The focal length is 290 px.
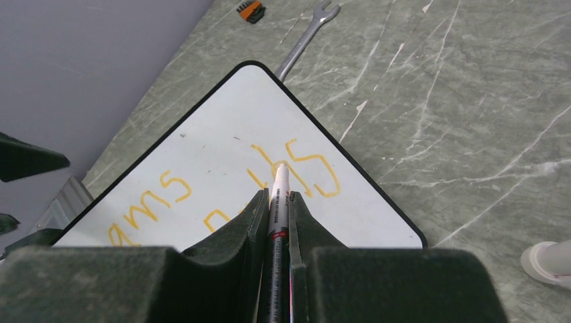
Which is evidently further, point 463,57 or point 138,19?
point 138,19

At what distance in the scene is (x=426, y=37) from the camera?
441mm

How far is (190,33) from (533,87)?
68.7cm

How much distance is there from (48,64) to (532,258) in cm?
81.2

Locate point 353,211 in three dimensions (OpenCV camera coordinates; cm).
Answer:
(7.0, 5.7, 32.4)

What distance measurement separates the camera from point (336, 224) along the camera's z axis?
0.32 m

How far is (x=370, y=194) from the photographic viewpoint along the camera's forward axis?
324 mm

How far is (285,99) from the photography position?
332mm

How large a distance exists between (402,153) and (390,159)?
0.054 ft

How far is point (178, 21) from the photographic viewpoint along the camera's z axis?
2.359ft

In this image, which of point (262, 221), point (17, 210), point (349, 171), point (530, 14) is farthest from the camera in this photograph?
point (17, 210)

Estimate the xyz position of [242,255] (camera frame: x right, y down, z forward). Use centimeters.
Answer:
(-1.2, 2.4, 7.2)

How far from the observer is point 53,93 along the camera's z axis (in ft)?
1.95

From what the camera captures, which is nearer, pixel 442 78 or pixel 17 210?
pixel 442 78

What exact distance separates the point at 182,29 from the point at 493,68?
67.9 cm

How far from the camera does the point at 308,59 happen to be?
52.2 centimetres

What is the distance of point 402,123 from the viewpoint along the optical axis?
40.6 centimetres
